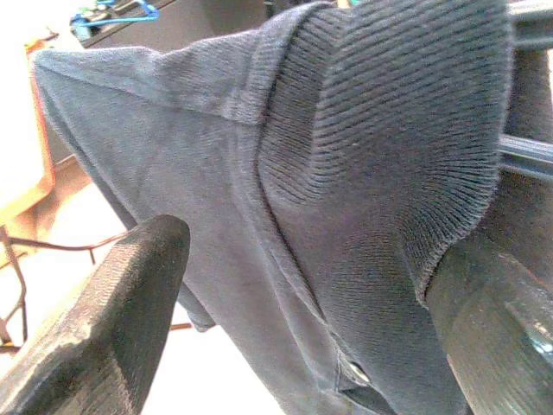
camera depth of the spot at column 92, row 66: 4.7 inches.
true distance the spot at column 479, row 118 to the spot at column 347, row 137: 1.0 inches.
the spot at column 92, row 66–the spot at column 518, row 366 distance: 5.7 inches.
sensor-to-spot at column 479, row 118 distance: 2.6 inches.
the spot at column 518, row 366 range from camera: 2.3 inches.
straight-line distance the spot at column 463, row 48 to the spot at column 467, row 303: 2.0 inches.
